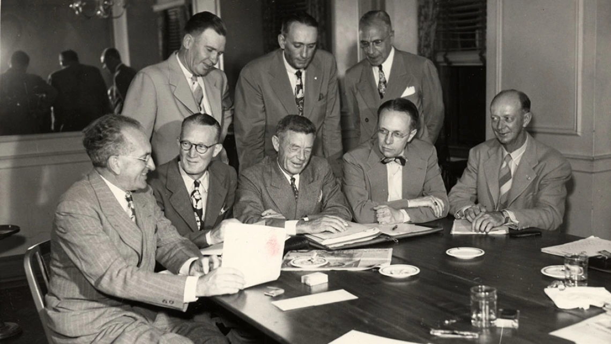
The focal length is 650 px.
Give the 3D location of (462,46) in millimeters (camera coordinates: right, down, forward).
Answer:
(1333, -1063, 5477)

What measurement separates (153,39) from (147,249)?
436cm

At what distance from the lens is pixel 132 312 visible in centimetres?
237

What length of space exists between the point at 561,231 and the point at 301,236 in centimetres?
229

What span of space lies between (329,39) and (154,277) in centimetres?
444

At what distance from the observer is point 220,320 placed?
295 cm

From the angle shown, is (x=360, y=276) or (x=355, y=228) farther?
(x=355, y=228)

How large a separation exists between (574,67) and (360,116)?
4.69ft

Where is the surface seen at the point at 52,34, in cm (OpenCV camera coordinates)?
(-226, -122, 577)

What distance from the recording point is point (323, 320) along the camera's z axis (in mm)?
1972

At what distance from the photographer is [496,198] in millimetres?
3629

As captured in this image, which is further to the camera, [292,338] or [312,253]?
[312,253]

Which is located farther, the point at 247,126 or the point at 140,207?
the point at 247,126

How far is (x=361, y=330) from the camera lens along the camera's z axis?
1.88m

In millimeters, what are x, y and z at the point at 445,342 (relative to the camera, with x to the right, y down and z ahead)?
(385, 469, 1783)

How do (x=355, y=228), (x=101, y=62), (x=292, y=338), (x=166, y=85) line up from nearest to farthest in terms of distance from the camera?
(x=292, y=338) < (x=355, y=228) < (x=166, y=85) < (x=101, y=62)

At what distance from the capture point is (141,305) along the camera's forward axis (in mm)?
2488

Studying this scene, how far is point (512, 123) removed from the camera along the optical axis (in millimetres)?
3516

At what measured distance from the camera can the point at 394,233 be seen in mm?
2928

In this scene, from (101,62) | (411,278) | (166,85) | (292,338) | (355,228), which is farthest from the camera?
(101,62)

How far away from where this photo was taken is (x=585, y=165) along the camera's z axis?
14.0 ft

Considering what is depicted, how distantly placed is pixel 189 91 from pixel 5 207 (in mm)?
2656

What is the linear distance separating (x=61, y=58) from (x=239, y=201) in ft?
10.9
